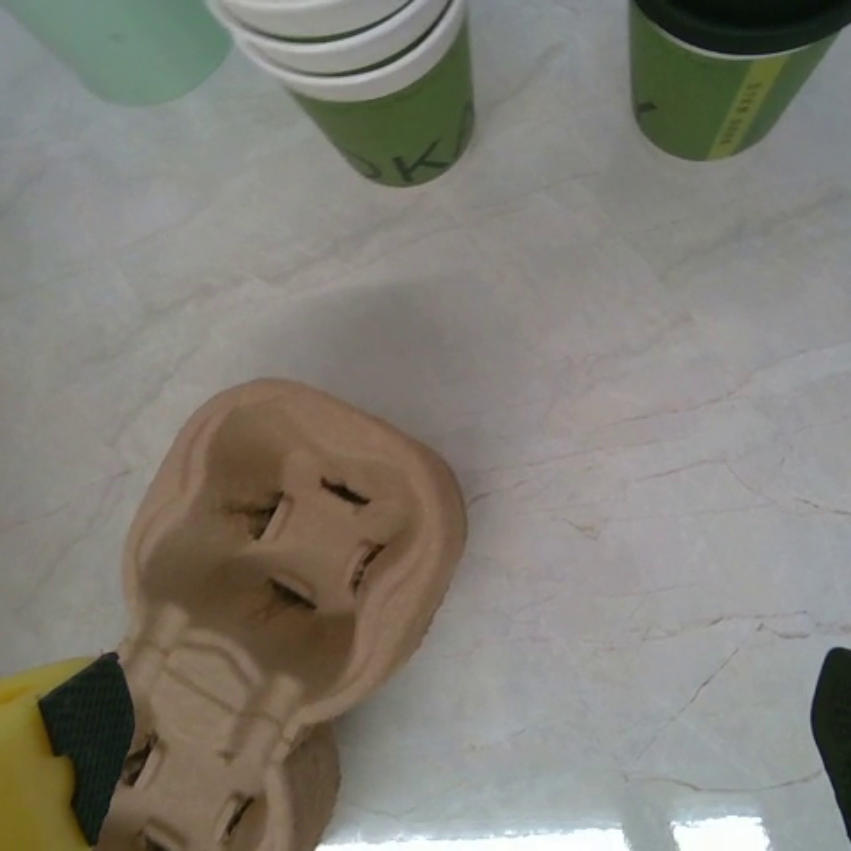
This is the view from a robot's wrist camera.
1. hmm, the takeout coffee at pixel (734, 68)... left of my hand or right? Reply in plain English.
Hmm, right.
2. In the wrist cam view, is the takeout coffee at pixel (734, 68) up or down from where the gripper points, and by how much? Reply in plain English.
I'd say 7.8 centimetres up.
